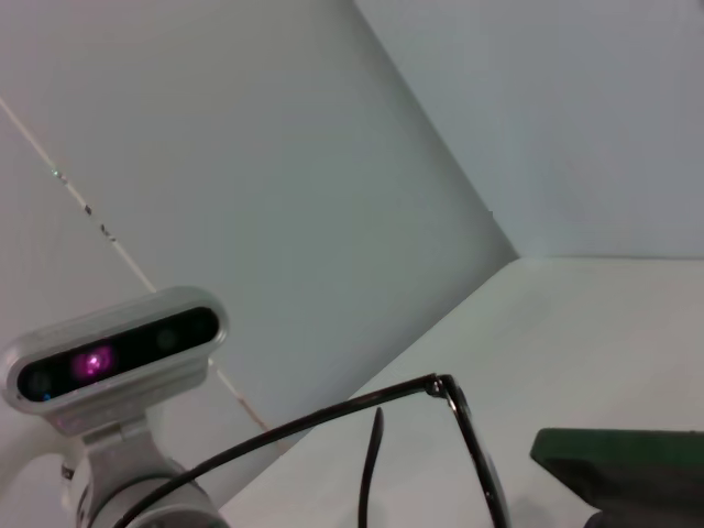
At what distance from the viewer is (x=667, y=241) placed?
588 millimetres

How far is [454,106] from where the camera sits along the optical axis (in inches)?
27.97

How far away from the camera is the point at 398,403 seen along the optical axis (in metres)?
0.680

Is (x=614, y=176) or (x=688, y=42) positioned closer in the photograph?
(x=688, y=42)

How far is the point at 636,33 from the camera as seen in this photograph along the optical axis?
0.464 m

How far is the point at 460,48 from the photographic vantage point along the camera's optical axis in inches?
24.89

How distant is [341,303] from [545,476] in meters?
0.307

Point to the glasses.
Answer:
(471, 433)

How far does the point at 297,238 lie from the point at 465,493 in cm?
30.8

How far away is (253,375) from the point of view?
665 millimetres

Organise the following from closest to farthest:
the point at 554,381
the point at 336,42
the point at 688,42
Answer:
the point at 688,42
the point at 554,381
the point at 336,42

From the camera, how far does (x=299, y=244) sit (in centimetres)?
68.4

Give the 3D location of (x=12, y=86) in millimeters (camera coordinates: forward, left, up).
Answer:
(599, 309, 160)

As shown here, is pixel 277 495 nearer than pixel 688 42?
No

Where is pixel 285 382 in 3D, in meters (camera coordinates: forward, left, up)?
(0.680, 0.075, -0.119)

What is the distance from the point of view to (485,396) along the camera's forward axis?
23.33 inches

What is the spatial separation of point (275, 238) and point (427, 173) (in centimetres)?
20.0

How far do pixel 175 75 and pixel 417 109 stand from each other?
0.264 meters
